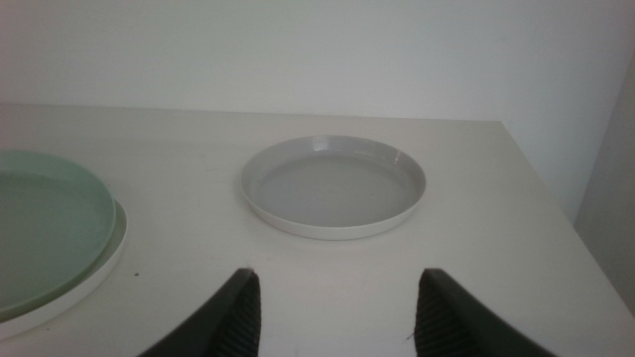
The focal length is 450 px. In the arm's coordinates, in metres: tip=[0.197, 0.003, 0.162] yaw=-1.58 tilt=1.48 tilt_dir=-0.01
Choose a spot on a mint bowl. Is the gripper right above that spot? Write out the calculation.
Mint bowl: pixel (45, 234)
Where the gripper would land: below the image
Offset right in the image ~ -0.250 m
Offset up in the image ~ 0.242 m
Image right, in the arm's axes = (cos(yaw), sin(yaw)) = (cos(-1.58), sin(-1.58)) = (-0.009, -1.000)
Image up, in the arm's axes = (-sin(yaw), cos(yaw)) = (1.000, -0.009)
Move = offset right * image right + offset up * image up = -0.250 * (-0.009, -1.000) + 0.242 * (1.000, -0.009) = (0.244, 0.248) m
New position = tip + move = (0.197, 0.003) + (0.244, 0.248) = (0.441, 0.251) m
Length of the move = sqrt(0.244**2 + 0.248**2) = 0.348 m
Lined up (within 0.02 m)? 0.348 >= 0.02, so no
